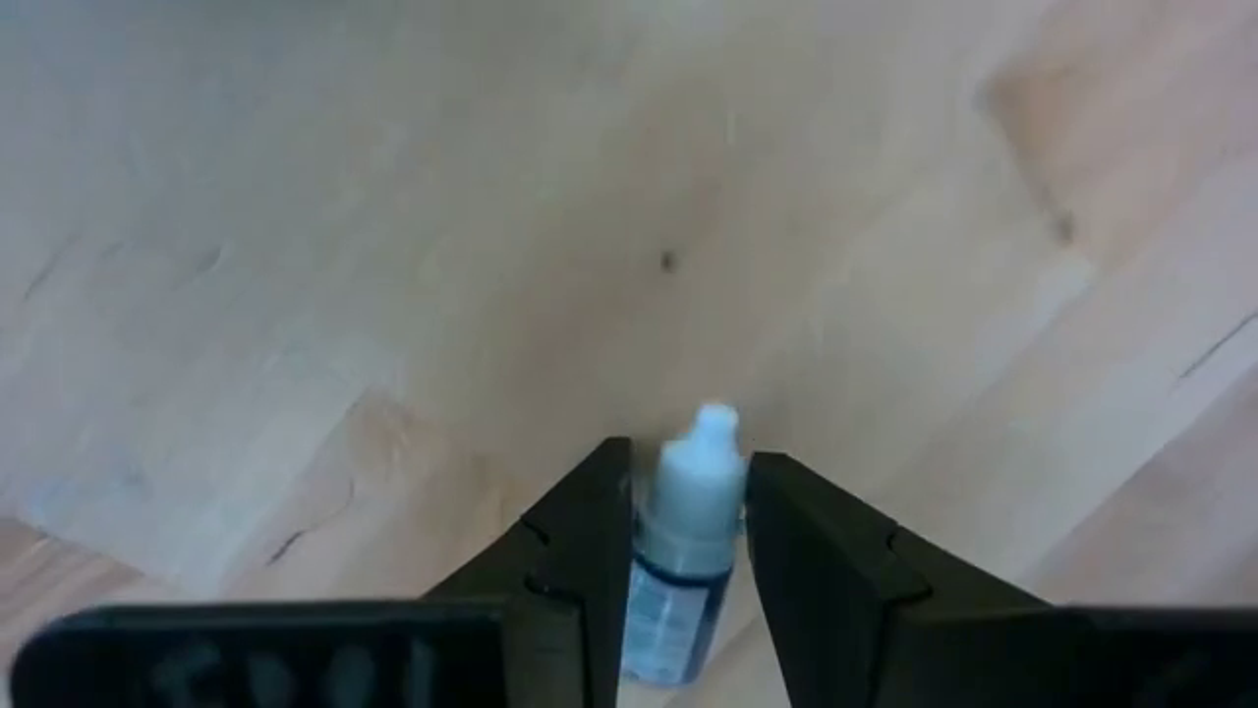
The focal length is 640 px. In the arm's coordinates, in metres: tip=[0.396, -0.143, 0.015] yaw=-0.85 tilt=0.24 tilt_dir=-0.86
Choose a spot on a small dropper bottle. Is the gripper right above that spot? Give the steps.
Small dropper bottle: at (688, 514)
Spot straight below the gripper: (692, 472)
Error right in the image ≈ -0.004 m
Error up in the image ≈ 0.000 m
Image right, in the arm's axes = (cos(yaw), sin(yaw)) = (cos(-0.85), sin(-0.85)) = (0.660, -0.751)
Image up, in the arm's axes = (-sin(yaw), cos(yaw)) = (0.751, 0.660)
Move = error right * image right + error up * image up = -0.004 * (0.660, -0.751) + 0.000 * (0.751, 0.660) = (-0.003, 0.003) m
Goal = tip + move = (0.396, -0.143) + (-0.003, 0.003) = (0.393, -0.140) m
Length of the move = sqrt((-0.003)^2 + 0.003^2) = 0.004 m
Lined up (within 0.02 m)? 0.004 < 0.02, so yes
